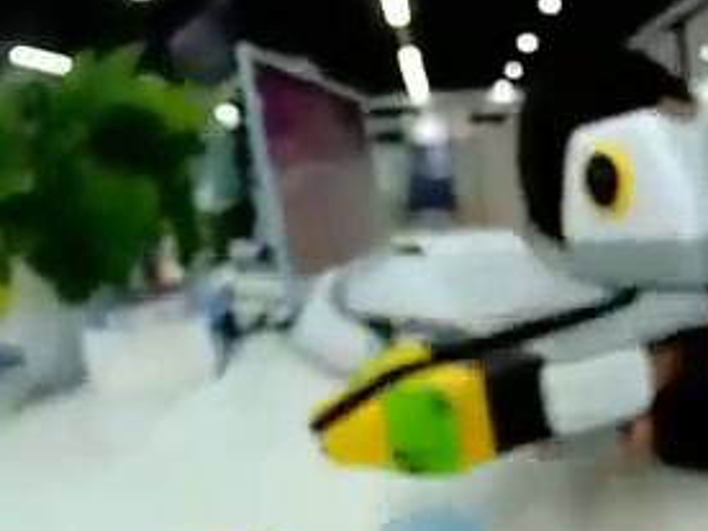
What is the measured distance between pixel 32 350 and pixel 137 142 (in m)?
0.189

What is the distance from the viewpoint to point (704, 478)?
174 mm

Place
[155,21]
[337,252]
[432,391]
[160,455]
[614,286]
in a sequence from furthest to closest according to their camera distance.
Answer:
[155,21], [337,252], [160,455], [614,286], [432,391]

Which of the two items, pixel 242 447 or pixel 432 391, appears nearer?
pixel 432 391

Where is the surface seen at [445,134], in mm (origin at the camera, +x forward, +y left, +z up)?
(5616, -924, 1384)

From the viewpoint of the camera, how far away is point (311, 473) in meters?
0.233

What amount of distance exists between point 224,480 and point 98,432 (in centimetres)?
11.7

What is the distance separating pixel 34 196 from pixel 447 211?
5545 mm

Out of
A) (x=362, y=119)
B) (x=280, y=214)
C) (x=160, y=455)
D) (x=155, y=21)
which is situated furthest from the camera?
(x=155, y=21)

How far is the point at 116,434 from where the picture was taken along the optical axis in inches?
11.49

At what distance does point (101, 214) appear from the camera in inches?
14.14

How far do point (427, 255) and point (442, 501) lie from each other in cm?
64.1

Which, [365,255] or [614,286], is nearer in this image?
[614,286]

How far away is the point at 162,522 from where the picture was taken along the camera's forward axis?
0.199 meters

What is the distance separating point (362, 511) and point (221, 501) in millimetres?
63

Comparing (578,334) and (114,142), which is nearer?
(578,334)

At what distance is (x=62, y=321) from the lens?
0.401 meters

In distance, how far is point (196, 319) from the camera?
1.235ft

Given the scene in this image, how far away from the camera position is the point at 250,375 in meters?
0.384

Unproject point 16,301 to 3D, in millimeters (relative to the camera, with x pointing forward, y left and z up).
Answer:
(373, 270, -23)

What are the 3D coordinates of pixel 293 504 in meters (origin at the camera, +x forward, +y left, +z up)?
(0.208, 0.028, -0.096)

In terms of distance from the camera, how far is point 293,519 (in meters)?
0.197

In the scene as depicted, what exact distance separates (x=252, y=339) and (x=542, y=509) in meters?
0.341
